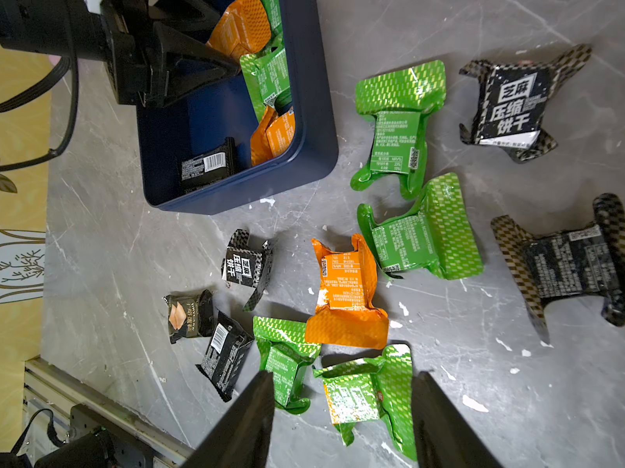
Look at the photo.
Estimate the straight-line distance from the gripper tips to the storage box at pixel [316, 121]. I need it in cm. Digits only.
17.0

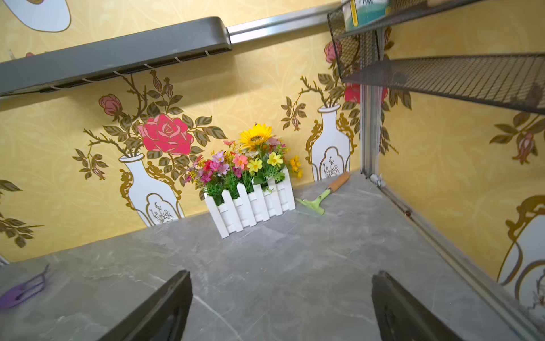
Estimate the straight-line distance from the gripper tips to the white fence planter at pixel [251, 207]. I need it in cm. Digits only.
38.5

